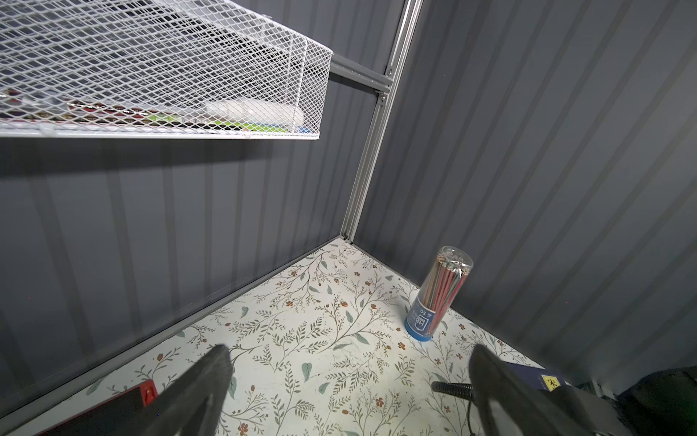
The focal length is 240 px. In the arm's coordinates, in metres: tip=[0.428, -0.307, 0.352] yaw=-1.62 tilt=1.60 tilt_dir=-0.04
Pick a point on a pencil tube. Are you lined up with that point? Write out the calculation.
Pencil tube: at (440, 294)
Where the gripper would land if lowered straight down: below the picture
Gap right in the picture ≈ 0.237 m
Gap up in the picture ≈ 0.319 m
Picture right, in the arm's axes = (cos(yaw), sin(yaw)) = (cos(-1.62), sin(-1.62)) = (-0.049, -0.999)
Picture up, in the arm's axes = (-sin(yaw), cos(yaw)) = (0.999, -0.049)
Move = gap right × picture right + gap up × picture up = 0.237 × (-0.049, -0.999) + 0.319 × (0.999, -0.049) = (0.307, -0.252) m
Goal = tip + move = (0.428, -0.307) + (0.307, -0.252) = (0.735, -0.559) m
Distance to move = √(0.307² + (-0.252)²) = 0.397 m
Lined up (within 0.02 m)? 0.397 ≥ 0.02, so no
